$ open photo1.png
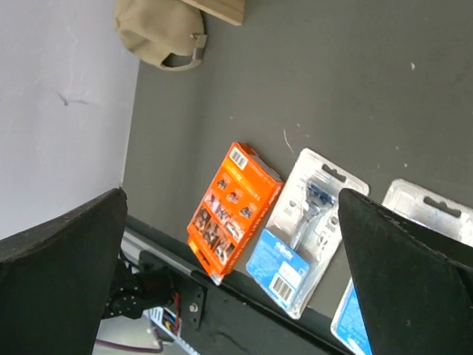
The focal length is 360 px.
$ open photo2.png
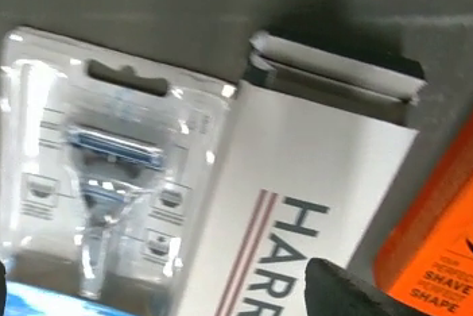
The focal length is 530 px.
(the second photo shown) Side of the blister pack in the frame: left.
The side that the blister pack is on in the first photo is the right.
